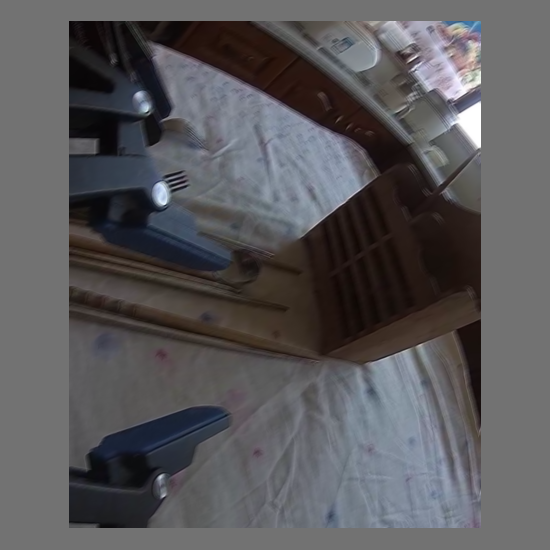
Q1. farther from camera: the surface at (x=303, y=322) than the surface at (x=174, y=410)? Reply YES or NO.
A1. YES

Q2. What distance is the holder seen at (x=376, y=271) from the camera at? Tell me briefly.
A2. Maybe 26.1 centimetres.

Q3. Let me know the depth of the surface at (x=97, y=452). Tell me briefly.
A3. 6.4 centimetres.

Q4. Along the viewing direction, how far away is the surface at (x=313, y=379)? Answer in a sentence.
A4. Its depth is about 25.4 centimetres.

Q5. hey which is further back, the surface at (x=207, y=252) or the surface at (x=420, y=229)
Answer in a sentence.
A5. The surface at (x=420, y=229) sits farther back.

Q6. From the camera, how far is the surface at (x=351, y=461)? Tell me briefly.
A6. 22.9 centimetres from the camera.

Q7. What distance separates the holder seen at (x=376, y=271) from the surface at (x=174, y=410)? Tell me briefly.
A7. ~18.6 centimetres

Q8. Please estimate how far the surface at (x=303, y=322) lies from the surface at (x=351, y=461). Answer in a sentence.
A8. My estimate is 12.6 centimetres.

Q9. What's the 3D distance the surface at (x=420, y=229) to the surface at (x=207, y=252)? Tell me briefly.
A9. Around 19.9 centimetres.

